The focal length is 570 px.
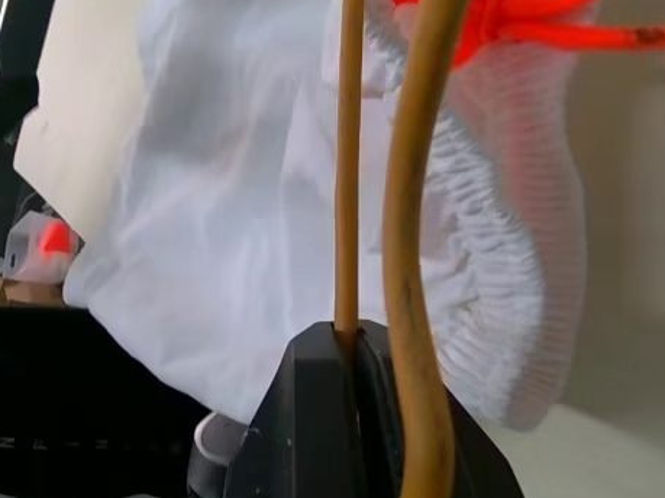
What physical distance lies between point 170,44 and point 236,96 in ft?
0.189

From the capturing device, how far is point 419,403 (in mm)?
60

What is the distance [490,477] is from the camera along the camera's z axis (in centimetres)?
6.3

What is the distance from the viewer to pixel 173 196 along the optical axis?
0.313m

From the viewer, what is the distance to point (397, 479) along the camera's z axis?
0.197 ft

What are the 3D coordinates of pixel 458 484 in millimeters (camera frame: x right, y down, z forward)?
(13, 25, 61)

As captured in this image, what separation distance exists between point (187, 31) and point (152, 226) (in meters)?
0.108

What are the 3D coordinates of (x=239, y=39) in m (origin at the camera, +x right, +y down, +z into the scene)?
(-0.047, -0.105, 0.290)

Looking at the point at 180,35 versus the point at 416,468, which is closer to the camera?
the point at 416,468

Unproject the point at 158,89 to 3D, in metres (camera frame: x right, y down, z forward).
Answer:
(-0.095, -0.087, 0.310)

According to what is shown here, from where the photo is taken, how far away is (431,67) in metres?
0.058

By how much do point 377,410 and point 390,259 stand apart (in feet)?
0.057

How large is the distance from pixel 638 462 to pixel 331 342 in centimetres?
10.3

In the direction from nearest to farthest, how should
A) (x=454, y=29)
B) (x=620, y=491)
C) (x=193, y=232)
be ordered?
1. (x=454, y=29)
2. (x=620, y=491)
3. (x=193, y=232)

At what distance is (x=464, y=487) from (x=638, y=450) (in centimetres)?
10.1

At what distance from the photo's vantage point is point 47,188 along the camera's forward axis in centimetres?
55.4

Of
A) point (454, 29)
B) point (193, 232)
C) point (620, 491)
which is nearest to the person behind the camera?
point (454, 29)

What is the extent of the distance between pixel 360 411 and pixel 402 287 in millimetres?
17

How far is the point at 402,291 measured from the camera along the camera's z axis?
0.065 metres

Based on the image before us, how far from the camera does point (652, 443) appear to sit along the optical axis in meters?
0.138

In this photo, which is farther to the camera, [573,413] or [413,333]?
[573,413]

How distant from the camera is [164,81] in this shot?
30.6 centimetres
